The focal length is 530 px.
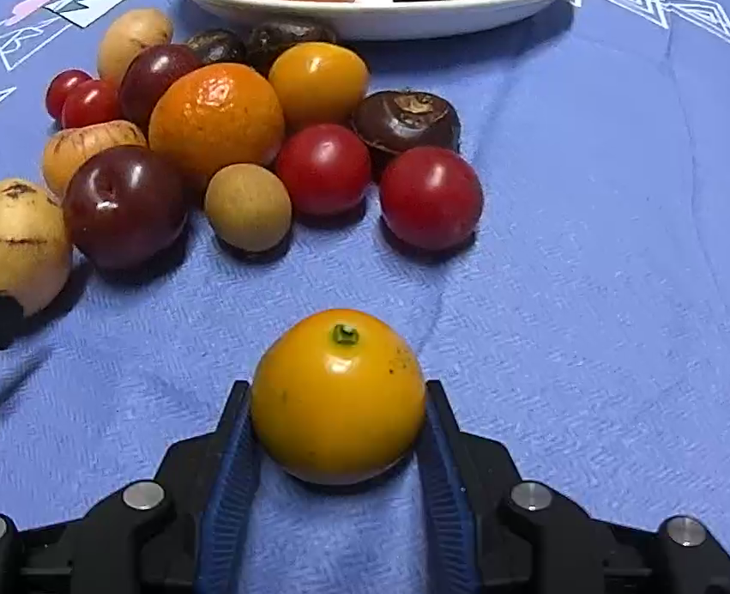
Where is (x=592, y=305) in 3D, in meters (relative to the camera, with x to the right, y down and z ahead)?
(0.069, 0.003, 0.150)

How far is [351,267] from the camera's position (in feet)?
0.531

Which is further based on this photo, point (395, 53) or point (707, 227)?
point (395, 53)

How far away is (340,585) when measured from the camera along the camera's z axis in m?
0.106

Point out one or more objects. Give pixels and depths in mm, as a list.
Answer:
- yellow-orange tomato (339, 407): 95 mm

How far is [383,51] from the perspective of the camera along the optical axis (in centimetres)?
24.1

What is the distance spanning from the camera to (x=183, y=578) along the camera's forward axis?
0.062 metres

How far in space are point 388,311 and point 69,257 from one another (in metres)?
0.101

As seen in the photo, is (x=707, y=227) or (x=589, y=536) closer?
(x=589, y=536)

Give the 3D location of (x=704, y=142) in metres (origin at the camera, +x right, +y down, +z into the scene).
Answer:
(0.156, -0.067, 0.196)

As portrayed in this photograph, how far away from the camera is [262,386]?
0.105m

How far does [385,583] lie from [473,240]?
10.6cm

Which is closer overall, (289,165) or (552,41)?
(289,165)

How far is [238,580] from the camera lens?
0.349ft

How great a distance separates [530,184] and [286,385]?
0.409 feet

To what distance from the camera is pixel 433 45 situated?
242 millimetres

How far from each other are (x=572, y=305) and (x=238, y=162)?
0.113m

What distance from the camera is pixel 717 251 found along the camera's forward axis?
159 millimetres
